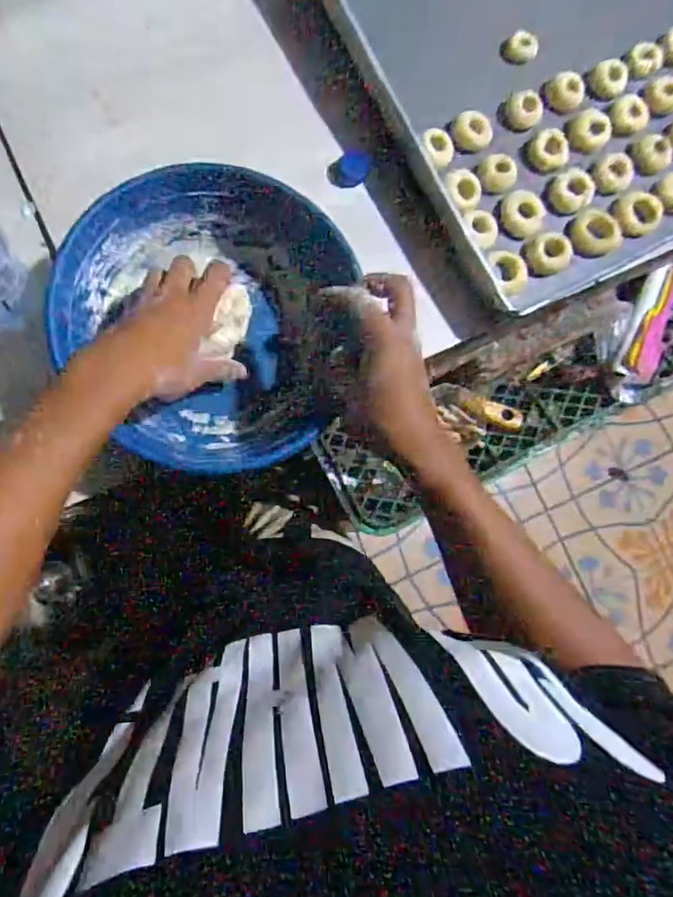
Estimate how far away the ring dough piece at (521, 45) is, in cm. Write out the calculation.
Edge pixels: (500, 47), (538, 47)
Physical span ≈ 4.2 cm
Span in pixels = 538 - 500 = 38 px
Focal length ≈ 560 px
Depth = focal length · physical span / span in pixels = 560 · 4.2 / 38 = 61.9 cm
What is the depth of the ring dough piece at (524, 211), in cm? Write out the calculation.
Edge pixels: (522, 189), (522, 240)
Physical span ≈ 5.3 cm
Span in pixels = 240 - 189 = 51 px
Depth = focal length · physical span / span in pixels = 560 · 5.3 / 51 = 58.2 cm
